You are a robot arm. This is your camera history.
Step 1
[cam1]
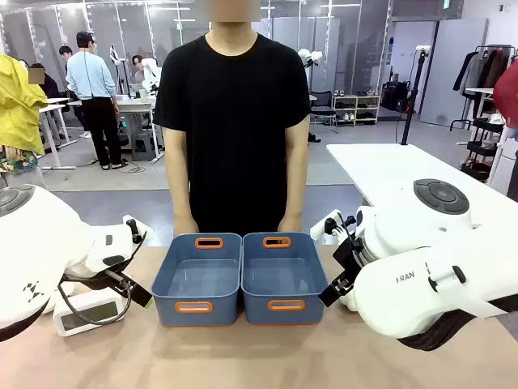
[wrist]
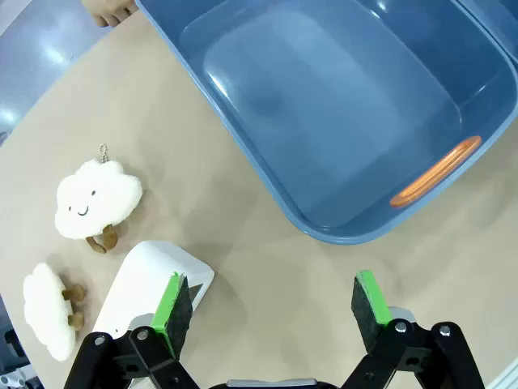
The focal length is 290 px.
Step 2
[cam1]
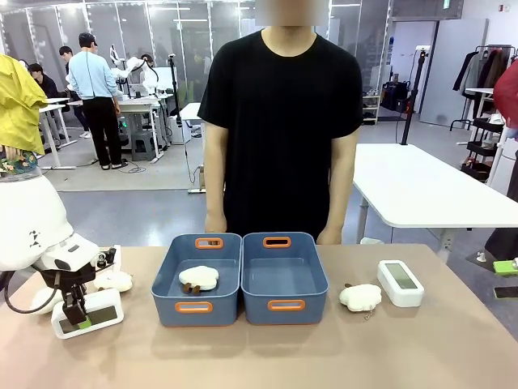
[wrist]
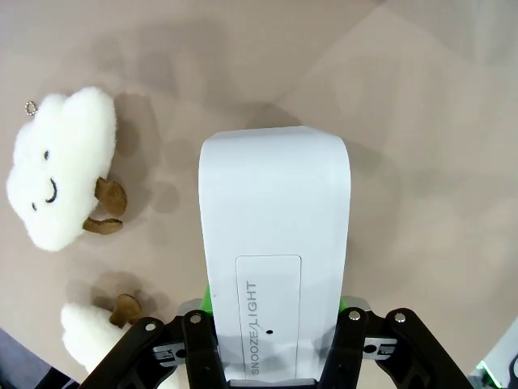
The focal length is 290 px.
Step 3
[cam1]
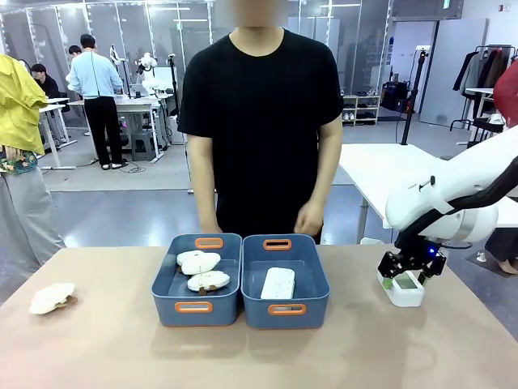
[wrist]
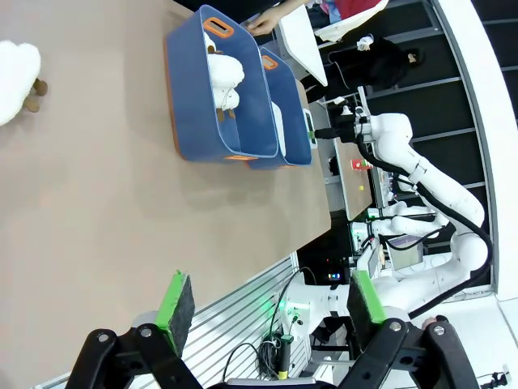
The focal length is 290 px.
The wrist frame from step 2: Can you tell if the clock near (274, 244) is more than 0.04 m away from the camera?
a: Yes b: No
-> a
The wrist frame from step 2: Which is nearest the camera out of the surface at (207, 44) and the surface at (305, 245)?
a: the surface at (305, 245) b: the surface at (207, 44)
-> a
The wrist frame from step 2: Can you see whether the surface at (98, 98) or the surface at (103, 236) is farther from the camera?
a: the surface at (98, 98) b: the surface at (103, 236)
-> b
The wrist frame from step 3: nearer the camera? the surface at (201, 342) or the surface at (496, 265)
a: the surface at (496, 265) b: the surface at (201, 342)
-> b
